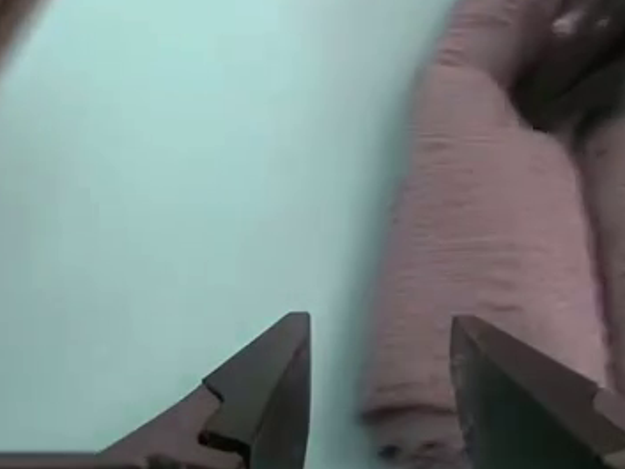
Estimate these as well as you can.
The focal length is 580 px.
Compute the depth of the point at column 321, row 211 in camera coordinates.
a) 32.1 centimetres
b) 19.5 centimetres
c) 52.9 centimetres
b) 19.5 centimetres
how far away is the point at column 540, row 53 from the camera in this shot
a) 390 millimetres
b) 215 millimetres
b) 215 millimetres
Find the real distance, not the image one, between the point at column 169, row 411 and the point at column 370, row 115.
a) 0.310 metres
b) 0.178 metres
b) 0.178 metres
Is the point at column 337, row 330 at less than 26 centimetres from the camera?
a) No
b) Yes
b) Yes
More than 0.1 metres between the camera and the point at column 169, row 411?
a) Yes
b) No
b) No
